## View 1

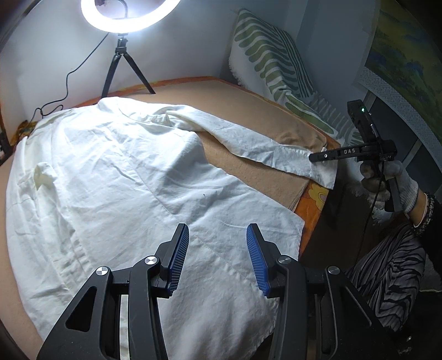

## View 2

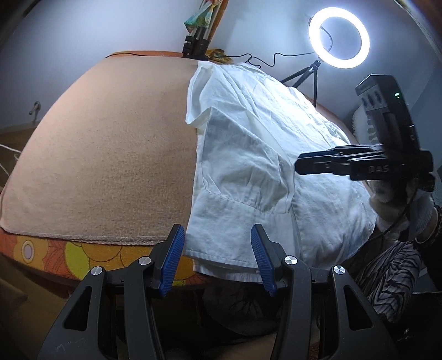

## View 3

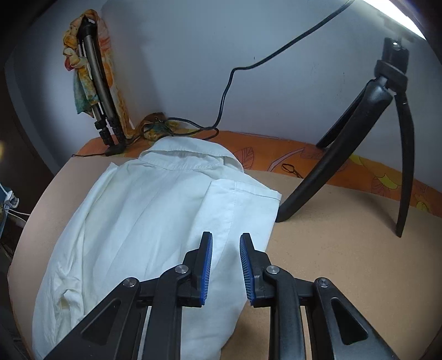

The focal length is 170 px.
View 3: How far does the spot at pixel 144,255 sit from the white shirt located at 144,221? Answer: 3.5 centimeters or so.
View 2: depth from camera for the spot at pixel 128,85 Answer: Roughly 25.3 centimeters from the viewpoint.
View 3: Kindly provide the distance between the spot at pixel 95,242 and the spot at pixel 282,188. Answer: My estimate is 21.7 centimeters.
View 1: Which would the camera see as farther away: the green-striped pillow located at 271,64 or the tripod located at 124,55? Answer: The green-striped pillow lies farther out.
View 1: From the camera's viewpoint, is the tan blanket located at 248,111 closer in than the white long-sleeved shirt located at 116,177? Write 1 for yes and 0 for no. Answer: 0
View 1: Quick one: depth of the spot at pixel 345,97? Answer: Around 89.5 centimeters.
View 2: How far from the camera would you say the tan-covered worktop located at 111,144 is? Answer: About 17.3 centimeters from the camera.
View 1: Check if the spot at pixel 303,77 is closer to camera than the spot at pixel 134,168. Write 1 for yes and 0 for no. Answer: 0
